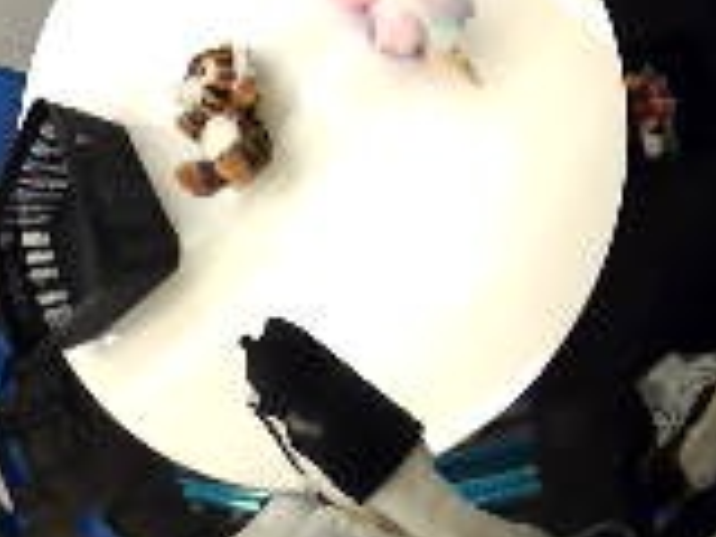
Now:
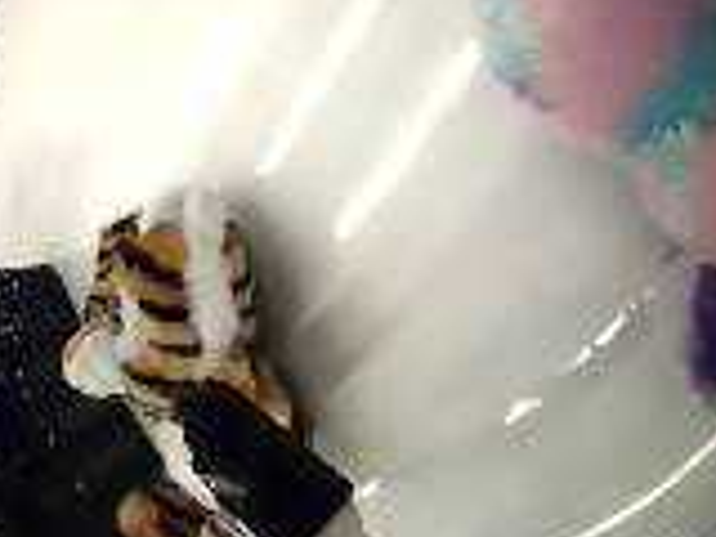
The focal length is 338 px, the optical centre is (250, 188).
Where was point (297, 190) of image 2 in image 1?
[273, 49]
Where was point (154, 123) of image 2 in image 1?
[214, 31]
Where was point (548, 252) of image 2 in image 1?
[355, 58]
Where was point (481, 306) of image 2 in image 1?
[333, 79]
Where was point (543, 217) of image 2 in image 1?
[353, 47]
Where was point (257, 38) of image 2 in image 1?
out of view
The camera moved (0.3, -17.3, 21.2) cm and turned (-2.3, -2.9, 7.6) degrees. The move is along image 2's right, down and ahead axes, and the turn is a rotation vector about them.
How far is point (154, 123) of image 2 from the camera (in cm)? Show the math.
Same point in image 1: (214, 31)
Lens distortion: too large to triangulate
Depth: about 18.9 cm
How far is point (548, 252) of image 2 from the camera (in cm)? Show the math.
Same point in image 1: (355, 58)
Lens distortion: too large to triangulate
Depth: about 8.6 cm
